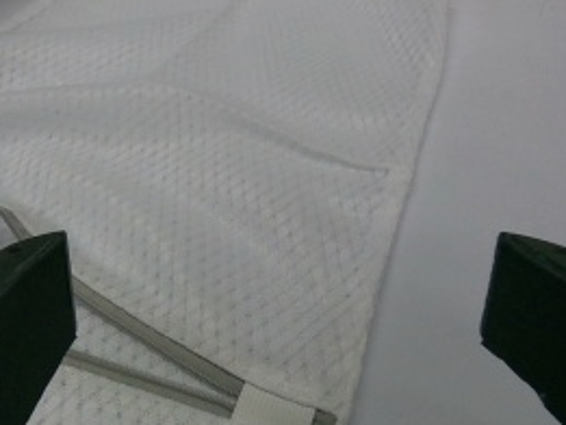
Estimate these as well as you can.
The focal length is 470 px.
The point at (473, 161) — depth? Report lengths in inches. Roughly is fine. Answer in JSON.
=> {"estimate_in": 9}
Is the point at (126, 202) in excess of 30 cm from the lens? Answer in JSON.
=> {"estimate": false}
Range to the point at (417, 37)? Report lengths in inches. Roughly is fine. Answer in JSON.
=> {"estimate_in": 12}
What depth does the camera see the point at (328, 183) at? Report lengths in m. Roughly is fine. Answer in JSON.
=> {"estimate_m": 0.22}
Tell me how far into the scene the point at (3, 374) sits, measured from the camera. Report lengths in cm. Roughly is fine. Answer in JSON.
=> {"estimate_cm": 6}
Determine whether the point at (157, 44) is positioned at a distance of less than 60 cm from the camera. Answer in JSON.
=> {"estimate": true}
